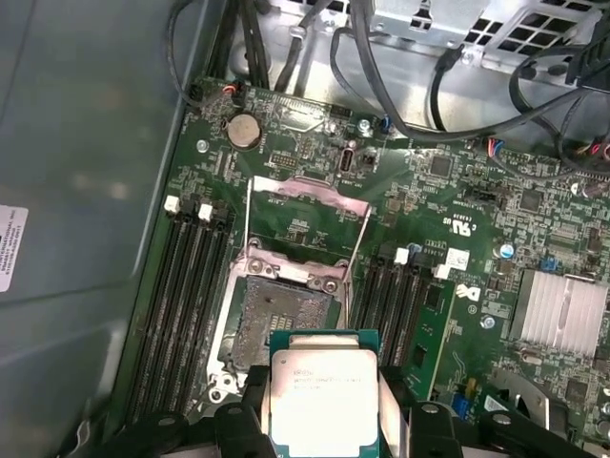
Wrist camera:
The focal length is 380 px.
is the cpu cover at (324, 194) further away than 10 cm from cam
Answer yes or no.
Yes.
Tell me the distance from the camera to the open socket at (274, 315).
Approx. 22.6 cm.
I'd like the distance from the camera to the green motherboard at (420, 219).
Approx. 23.1 cm.
